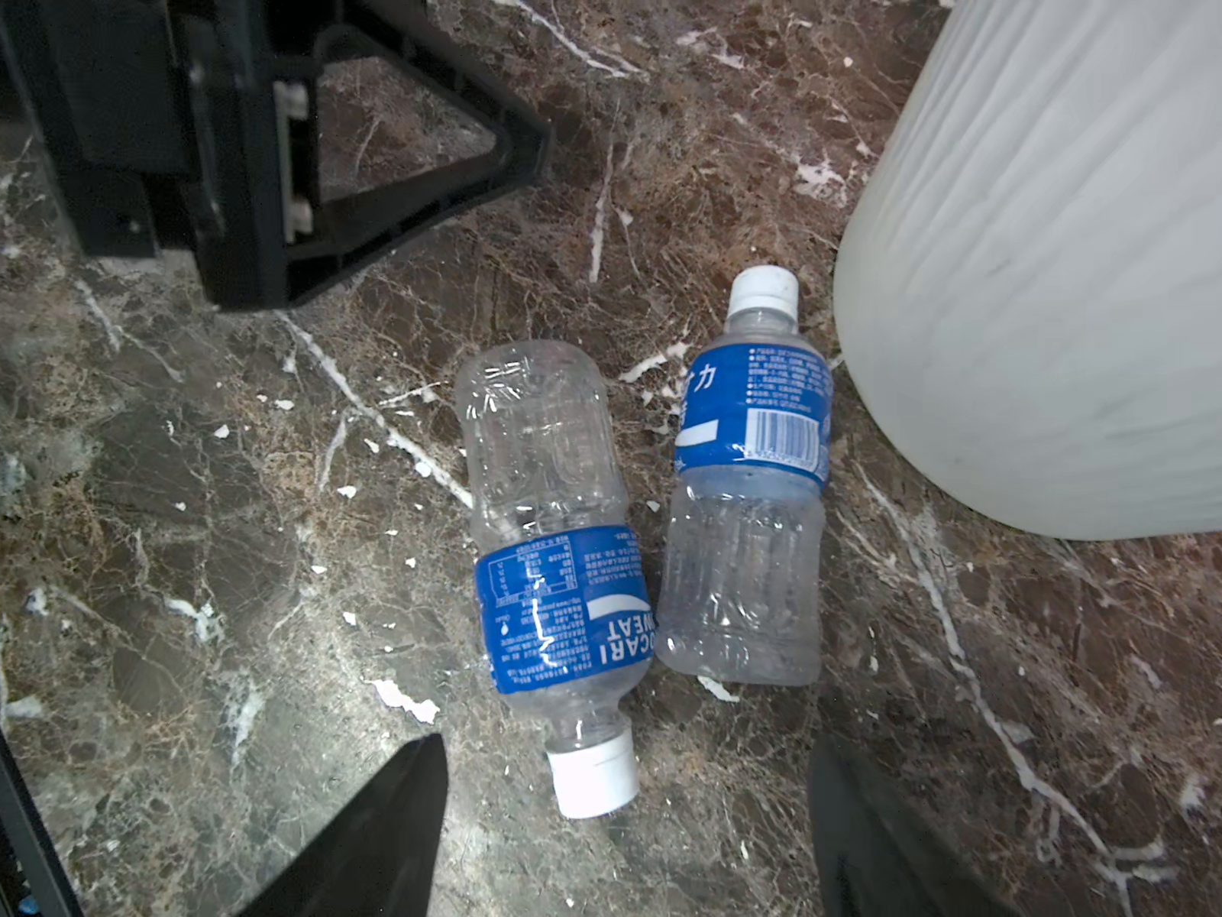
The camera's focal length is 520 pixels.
The blue-labelled bottle at (560, 578) appears at a camera distance of 17.3 cm.
The estimated width of the blue-labelled bottle at (560, 578) is 5.8 cm.
